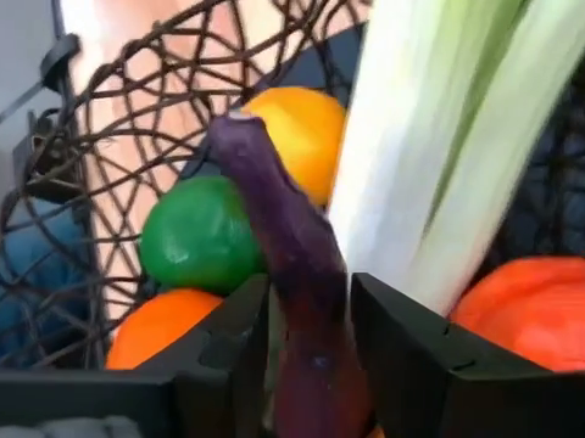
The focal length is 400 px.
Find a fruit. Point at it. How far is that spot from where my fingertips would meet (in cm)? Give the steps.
Where the fingertips would meet: at (308, 288), depth ≈ 10.9 cm
Fruit: at (173, 312), depth ≈ 17.6 cm
Ahead = object depth − fingertip depth = 17.6 − 10.9 = 6.7 cm
Right of the fingertips ≈ -5.4 cm
Down from the fingertips ≈ 2.2 cm
Total distance = √(ahead² + right² + down²) = √(6.7² + (-5.4)² + 2.2²) = 8.9 cm
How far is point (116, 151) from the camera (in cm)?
33.5
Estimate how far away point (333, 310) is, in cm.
10.7
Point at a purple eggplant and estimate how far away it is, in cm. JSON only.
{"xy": [284, 212], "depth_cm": 9.4}
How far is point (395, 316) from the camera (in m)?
0.08
